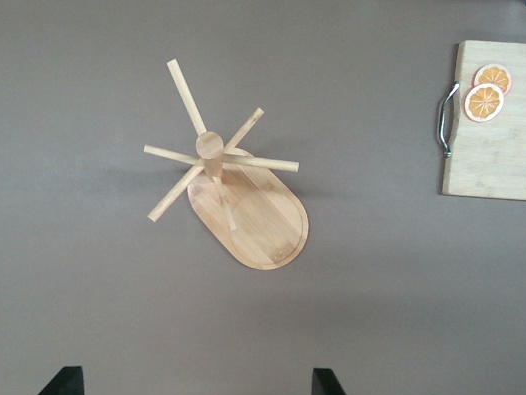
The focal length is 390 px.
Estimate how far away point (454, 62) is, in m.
0.612
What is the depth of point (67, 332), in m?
0.649
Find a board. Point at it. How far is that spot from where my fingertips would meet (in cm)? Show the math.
Where the fingertips would meet: at (197, 390), depth ≈ 16.4 cm
Board: at (491, 164), depth ≈ 61.2 cm
Ahead = object depth − fingertip depth = 61.2 − 16.4 = 44.8 cm
Right of the fingertips ≈ 43.9 cm
Down from the fingertips ≈ -18.9 cm
Distance = √(ahead² + right² + down²) = √(44.8² + 43.9² + (-18.9)²) = 65.5 cm
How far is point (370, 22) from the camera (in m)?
0.606
